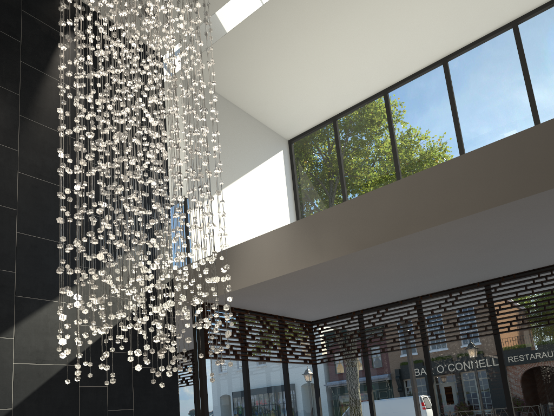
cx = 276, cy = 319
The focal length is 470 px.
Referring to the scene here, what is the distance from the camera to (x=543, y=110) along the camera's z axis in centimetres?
546

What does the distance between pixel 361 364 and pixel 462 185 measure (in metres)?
3.40

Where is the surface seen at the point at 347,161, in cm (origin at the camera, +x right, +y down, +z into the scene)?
(106, -241, 709)

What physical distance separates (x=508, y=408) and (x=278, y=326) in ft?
9.77

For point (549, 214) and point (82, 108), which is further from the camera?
point (549, 214)

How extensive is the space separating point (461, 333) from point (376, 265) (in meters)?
1.83

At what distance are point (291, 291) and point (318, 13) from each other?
10.6 feet

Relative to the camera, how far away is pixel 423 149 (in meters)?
6.34

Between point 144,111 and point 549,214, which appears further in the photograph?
point 144,111

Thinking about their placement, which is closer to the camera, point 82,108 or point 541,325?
point 82,108

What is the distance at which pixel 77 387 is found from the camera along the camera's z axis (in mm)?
4097

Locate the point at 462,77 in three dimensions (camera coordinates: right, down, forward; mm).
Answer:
(2432, -3170, 6106)

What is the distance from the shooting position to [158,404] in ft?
15.5

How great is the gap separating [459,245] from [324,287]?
1.54 metres

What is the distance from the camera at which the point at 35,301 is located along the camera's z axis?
3.96m

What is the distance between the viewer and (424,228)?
378 centimetres

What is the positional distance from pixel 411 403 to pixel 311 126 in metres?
4.60

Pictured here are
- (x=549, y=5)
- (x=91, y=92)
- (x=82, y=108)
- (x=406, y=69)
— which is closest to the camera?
(x=82, y=108)

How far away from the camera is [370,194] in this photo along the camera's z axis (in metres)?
4.12

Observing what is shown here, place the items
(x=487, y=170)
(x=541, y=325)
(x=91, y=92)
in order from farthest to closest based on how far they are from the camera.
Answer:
1. (x=541, y=325)
2. (x=91, y=92)
3. (x=487, y=170)

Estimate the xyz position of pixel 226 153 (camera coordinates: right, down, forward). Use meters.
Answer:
(-0.70, -2.30, 6.44)

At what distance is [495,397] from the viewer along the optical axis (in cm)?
546

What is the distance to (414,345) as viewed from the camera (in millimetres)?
6132
